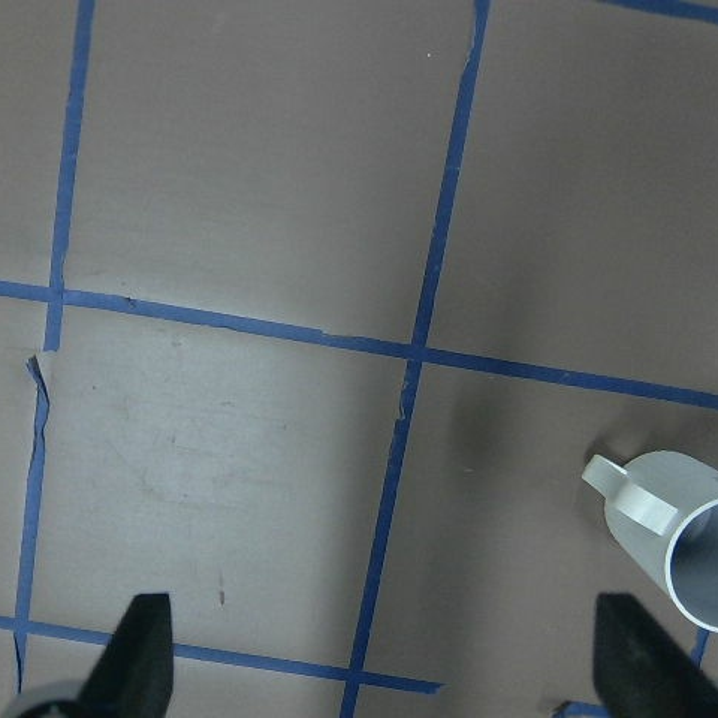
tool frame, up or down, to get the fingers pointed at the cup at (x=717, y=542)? down
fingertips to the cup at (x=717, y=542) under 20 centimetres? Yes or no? no
